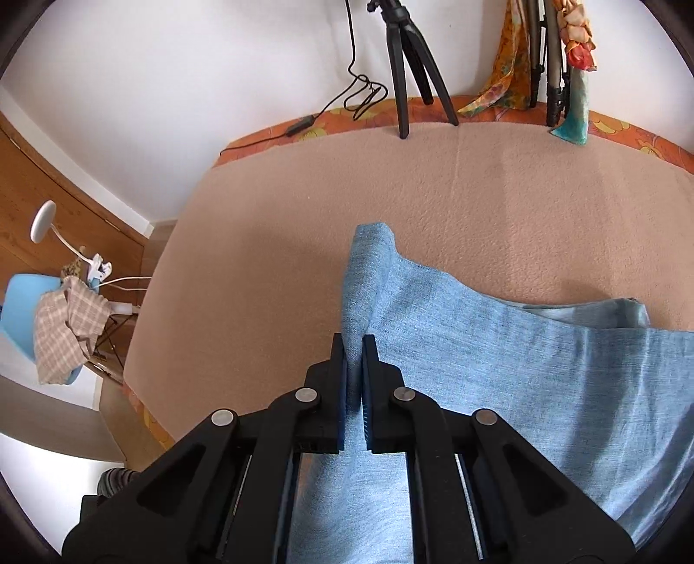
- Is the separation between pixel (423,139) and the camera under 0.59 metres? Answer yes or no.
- Yes
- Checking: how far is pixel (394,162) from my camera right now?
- 314 millimetres
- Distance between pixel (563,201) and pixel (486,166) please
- 99 millimetres
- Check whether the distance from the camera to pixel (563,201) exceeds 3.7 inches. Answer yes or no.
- Yes
